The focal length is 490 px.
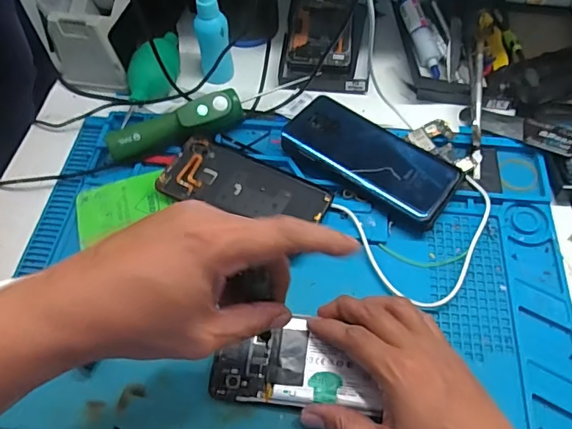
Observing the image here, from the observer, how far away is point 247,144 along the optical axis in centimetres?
52.0

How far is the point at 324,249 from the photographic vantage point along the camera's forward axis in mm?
287

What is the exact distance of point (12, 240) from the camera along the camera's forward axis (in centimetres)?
46.6

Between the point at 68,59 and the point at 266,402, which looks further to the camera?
the point at 68,59

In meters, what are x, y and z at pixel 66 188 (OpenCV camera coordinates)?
(-0.215, -0.025, 0.486)

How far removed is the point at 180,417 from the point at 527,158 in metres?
0.404

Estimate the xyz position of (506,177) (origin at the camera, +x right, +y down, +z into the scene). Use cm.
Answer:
(22.1, -3.8, 48.9)

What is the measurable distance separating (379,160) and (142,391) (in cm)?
28.5

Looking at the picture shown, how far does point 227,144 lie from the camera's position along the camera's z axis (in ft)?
1.685

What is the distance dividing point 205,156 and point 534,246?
320 millimetres

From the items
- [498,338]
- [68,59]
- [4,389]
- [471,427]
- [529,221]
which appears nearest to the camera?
[4,389]

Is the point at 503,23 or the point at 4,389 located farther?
the point at 503,23

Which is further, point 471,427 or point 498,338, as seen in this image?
point 498,338

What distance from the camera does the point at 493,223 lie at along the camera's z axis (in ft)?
1.486

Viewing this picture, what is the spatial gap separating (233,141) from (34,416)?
30.5cm

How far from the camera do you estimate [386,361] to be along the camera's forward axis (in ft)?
1.069

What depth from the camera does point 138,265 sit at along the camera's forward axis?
0.251 meters

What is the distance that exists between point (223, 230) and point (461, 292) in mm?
247

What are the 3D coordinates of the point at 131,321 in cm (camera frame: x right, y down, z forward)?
(-7.8, 5.4, 24.8)

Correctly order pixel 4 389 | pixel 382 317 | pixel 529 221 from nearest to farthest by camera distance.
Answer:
1. pixel 4 389
2. pixel 382 317
3. pixel 529 221

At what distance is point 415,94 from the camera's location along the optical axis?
55.4cm

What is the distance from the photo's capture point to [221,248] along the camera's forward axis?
0.849 feet

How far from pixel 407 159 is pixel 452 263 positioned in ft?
0.350
